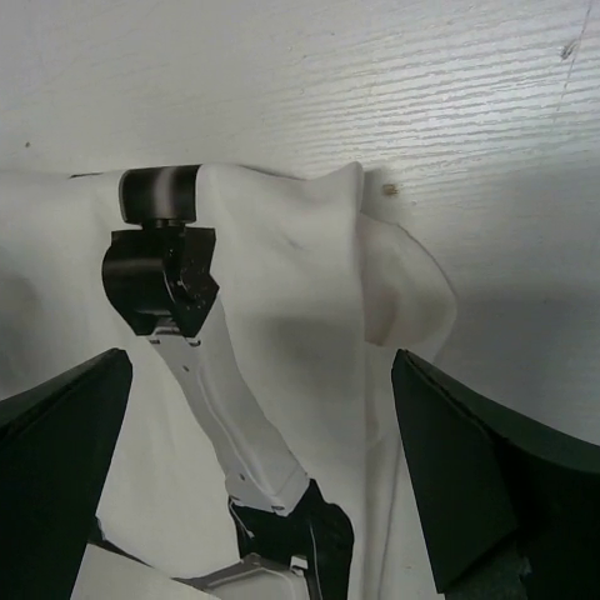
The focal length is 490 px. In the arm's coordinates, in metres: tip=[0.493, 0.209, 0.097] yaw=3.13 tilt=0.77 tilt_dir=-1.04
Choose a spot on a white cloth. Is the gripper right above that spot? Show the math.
White cloth: pixel (308, 286)
Where the gripper would land: (346, 307)
Offset right in the picture ~ -0.010 m
Offset up in the picture ~ 0.012 m
Picture right, in the arm's axes = (cos(yaw), sin(yaw)) = (cos(3.13), sin(3.13)) = (-1.000, 0.012)
Picture up, in the arm's axes = (-sin(yaw), cos(yaw)) = (-0.012, -1.000)
Move = offset right * picture right + offset up * picture up = -0.010 * (-1.000, 0.012) + 0.012 * (-0.012, -1.000) = (0.010, -0.012) m
Target = tip + move = (0.493, 0.209) + (0.010, -0.012) = (0.503, 0.197) m
Distance to move = sqrt(0.010**2 + (-0.012)**2) = 0.016 m
Lined up (within 0.02 m)? 0.016 < 0.02, so yes
